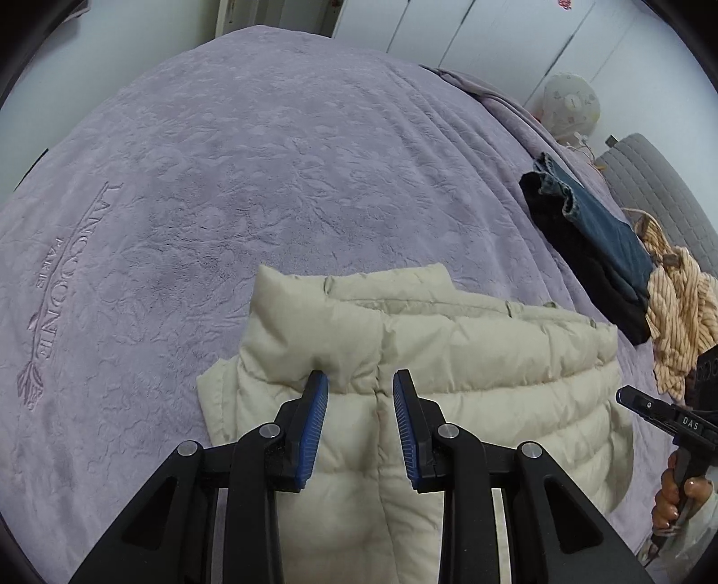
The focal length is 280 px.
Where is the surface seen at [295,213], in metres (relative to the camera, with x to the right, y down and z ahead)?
(-0.061, -0.086, 0.241)

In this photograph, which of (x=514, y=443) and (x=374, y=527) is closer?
(x=374, y=527)

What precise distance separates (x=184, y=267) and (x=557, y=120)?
2162 mm

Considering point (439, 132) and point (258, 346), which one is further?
point (439, 132)

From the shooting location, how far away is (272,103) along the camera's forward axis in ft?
1.10

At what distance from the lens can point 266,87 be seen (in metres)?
0.36

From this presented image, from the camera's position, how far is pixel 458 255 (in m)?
0.28

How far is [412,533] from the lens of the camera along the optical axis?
0.334 feet

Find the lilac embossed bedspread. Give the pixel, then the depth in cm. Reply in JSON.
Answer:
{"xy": [269, 180], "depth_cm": 25.1}

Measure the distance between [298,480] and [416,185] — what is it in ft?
1.12

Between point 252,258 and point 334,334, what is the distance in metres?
0.11

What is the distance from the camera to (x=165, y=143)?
0.763 ft

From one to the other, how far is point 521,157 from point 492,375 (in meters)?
0.76

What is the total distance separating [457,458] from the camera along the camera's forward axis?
62 millimetres

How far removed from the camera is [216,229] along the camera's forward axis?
206mm

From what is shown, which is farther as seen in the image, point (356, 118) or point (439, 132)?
point (439, 132)

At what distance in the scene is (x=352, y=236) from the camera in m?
0.25

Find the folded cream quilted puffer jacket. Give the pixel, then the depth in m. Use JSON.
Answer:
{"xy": [449, 381], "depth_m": 0.151}

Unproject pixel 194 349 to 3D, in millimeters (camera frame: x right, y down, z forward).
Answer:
(-113, 29, 161)
